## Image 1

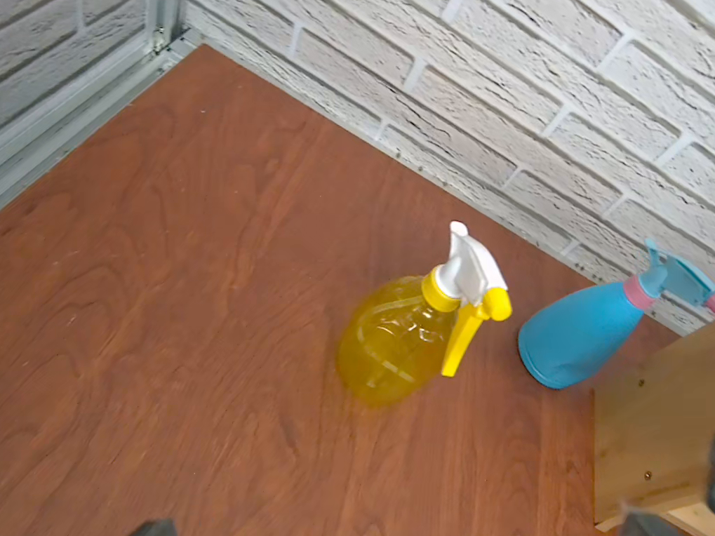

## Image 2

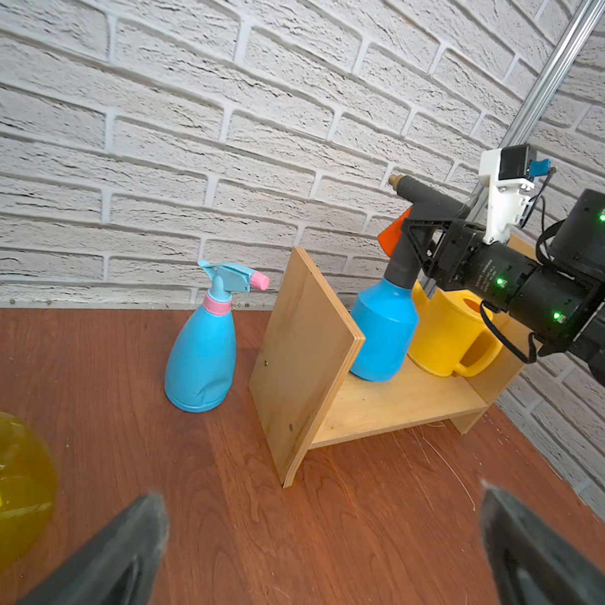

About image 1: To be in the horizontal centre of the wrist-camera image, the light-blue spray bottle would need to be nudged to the left.
